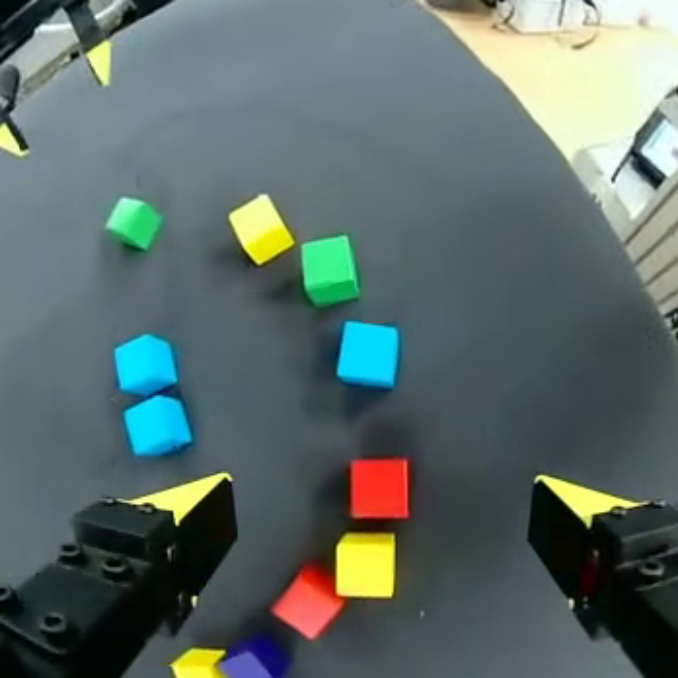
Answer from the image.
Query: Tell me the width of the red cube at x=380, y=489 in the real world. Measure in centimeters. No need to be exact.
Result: about 3 centimeters
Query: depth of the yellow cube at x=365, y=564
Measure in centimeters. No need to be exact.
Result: about 19 centimeters
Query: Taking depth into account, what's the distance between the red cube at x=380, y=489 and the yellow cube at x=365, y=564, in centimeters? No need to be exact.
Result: about 4 centimeters
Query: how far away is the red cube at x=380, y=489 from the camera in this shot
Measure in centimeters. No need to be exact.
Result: about 20 centimeters
